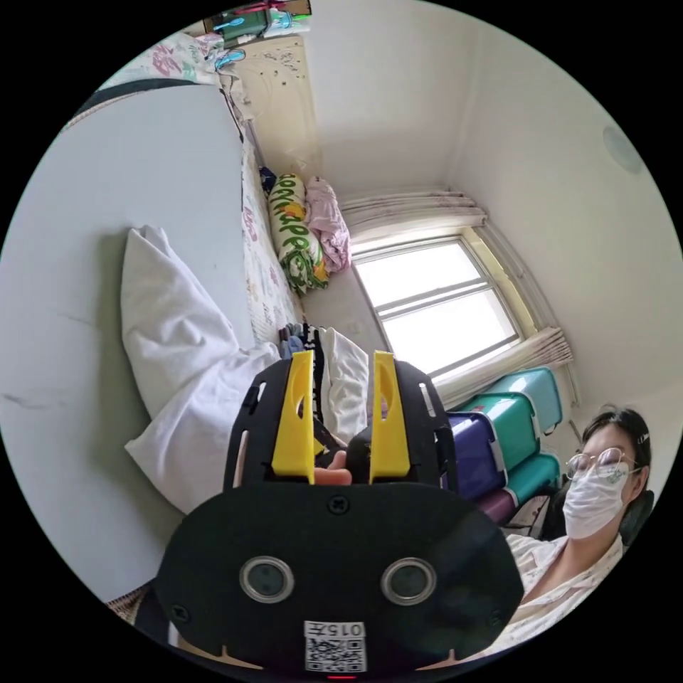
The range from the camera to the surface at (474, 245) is 8.5 ft.
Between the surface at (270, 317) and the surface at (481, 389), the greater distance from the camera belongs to the surface at (481, 389).
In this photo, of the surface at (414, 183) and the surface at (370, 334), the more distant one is the surface at (414, 183).
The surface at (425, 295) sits 8.0 ft from the camera.
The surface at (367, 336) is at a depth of 6.6 ft.
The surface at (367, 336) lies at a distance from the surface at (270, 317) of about 4.5 ft.
